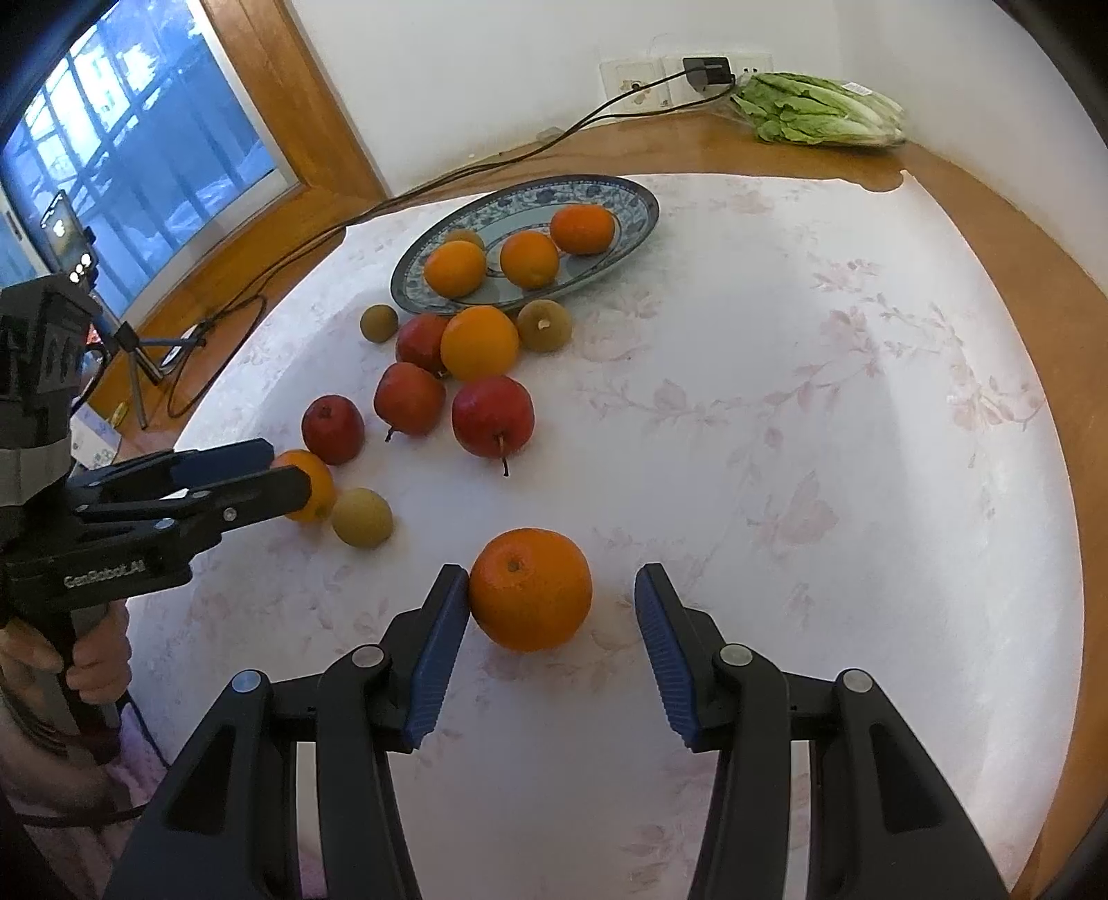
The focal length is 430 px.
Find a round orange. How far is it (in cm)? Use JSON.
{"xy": [530, 589], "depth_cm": 10.5}
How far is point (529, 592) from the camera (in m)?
0.10
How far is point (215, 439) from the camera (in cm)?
25.7
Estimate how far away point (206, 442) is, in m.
0.26
